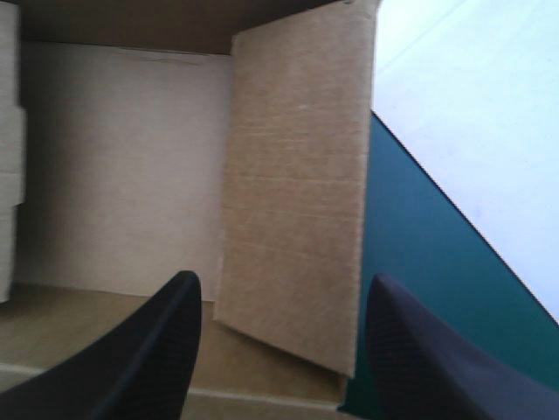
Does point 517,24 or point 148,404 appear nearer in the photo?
point 148,404

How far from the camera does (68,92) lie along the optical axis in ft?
1.027

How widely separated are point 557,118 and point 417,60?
0.336 feet

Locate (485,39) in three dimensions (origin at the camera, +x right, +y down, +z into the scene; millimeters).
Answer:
(143, -104, 302)

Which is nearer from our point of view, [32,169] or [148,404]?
[148,404]

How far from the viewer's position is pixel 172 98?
31.0cm

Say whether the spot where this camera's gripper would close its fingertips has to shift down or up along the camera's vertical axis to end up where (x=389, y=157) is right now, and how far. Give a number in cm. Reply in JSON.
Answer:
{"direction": "up", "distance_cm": 5.4}

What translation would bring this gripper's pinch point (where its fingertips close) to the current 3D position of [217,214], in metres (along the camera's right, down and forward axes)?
(-0.045, -0.014, 0.183)

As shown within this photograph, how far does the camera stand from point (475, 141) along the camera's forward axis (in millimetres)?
300

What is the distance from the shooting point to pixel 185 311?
0.339 feet

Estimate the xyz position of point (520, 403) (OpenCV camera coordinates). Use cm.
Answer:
(3.5, 3.1, 6.4)

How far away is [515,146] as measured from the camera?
29.8cm

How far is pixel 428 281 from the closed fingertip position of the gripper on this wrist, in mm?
202

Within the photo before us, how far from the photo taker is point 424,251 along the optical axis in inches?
11.68

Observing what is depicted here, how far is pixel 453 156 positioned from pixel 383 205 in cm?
6.0

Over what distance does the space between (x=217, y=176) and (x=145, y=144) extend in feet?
0.188

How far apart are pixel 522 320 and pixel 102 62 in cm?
34.0

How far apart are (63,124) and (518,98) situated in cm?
32.0

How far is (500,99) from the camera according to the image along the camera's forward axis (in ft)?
0.984

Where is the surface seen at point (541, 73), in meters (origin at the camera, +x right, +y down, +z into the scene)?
(0.180, -0.080, 0.299)

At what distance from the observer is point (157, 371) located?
85 millimetres

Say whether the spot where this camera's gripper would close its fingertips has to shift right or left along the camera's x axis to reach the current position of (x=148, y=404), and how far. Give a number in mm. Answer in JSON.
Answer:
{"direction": "left", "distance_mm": 25}

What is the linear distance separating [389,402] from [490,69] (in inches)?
10.57

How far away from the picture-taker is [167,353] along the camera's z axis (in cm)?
9.1
